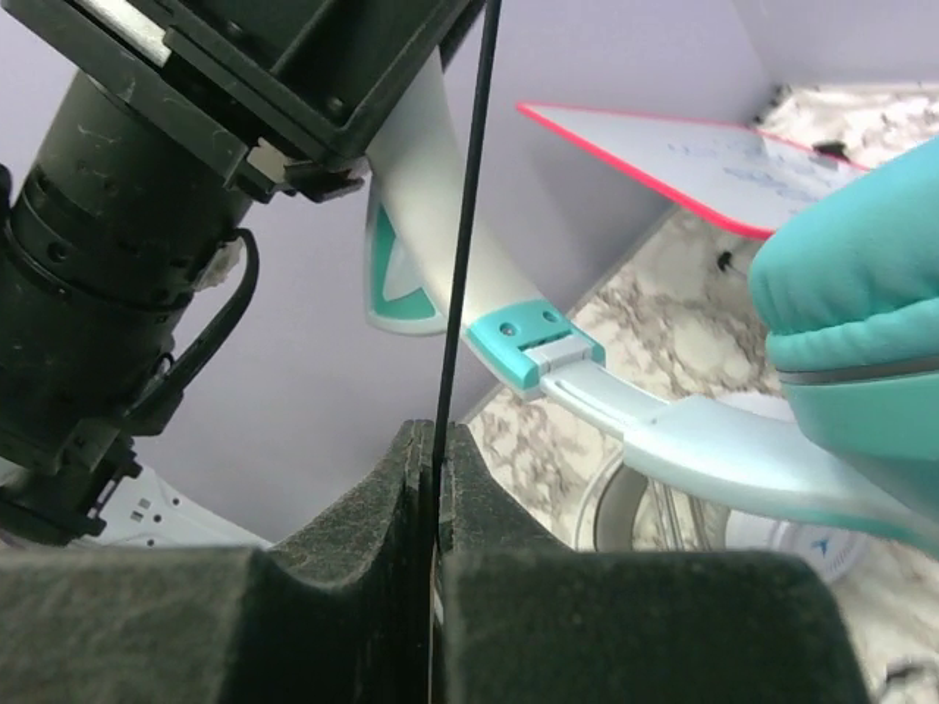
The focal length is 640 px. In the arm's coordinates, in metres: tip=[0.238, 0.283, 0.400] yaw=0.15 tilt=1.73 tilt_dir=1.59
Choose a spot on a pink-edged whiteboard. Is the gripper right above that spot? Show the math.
Pink-edged whiteboard: at (737, 194)
Going straight down, the gripper lands: below the picture
Offset right in the picture ≈ 0.107 m
Offset up in the picture ≈ 0.293 m
Picture right, in the arm's axes = (cos(yaw), sin(yaw)) = (cos(0.15), sin(0.15)) = (0.989, 0.149)
Picture up, in the arm's axes = (-sin(yaw), cos(yaw)) = (-0.149, 0.989)
Move = offset right · picture right + offset up · picture up = 0.107 · (0.989, 0.149) + 0.293 · (-0.149, 0.989) = (0.062, 0.306) m
Target = tip + move = (0.238, 0.283) + (0.062, 0.306) = (0.300, 0.589) m
Distance to move = √(0.062² + 0.306²) = 0.312 m
Lined up (within 0.02 m)? 0.312 ≥ 0.02, so no
